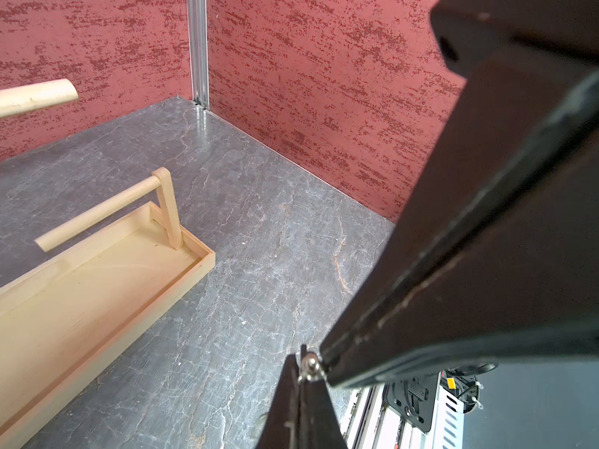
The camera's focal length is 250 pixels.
> Is the spot at pixel column 455, row 111 more in the foreground than the spot at pixel column 154, row 155? Return JSON.
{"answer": true}
> the spot at pixel column 391, row 27 further than 31 inches from cam
Return JSON.
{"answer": false}
> Given the spot at pixel column 296, row 318 and the spot at pixel column 111, row 433, return the one closer to the camera. Return JSON.
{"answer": "spot at pixel column 111, row 433"}
> Length of the straight line joining the spot at pixel column 154, row 155 and the spot at pixel column 301, row 315 (inches)? Return JSON.
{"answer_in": 17.7}
> Can you tell how far the spot at pixel column 157, row 228 is from the camera (inches)? Return JSON.
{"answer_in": 17.7}
> Estimate depth: the spot at pixel column 301, row 315. [inches] Return JSON.
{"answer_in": 16.5}
